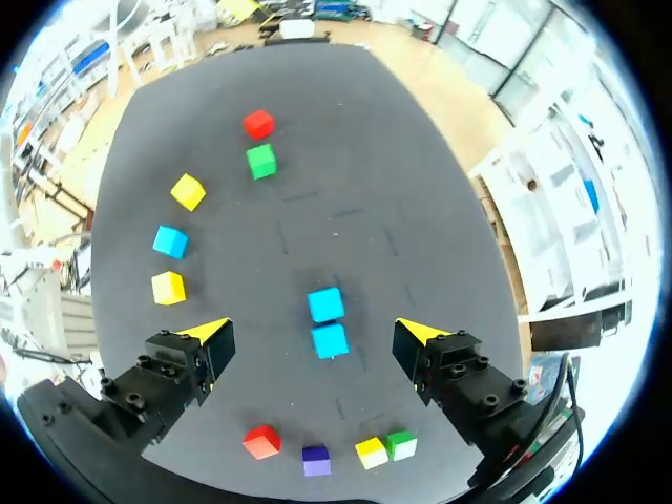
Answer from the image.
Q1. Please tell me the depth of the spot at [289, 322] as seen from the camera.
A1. approximately 23.4 cm

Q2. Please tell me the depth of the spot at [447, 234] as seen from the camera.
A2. approximately 29.0 cm

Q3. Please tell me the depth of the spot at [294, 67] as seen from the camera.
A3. approximately 37.0 cm

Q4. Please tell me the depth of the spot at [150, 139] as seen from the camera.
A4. approximately 28.3 cm

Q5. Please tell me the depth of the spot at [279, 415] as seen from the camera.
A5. approximately 19.9 cm

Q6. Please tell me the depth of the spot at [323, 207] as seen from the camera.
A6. approximately 27.9 cm

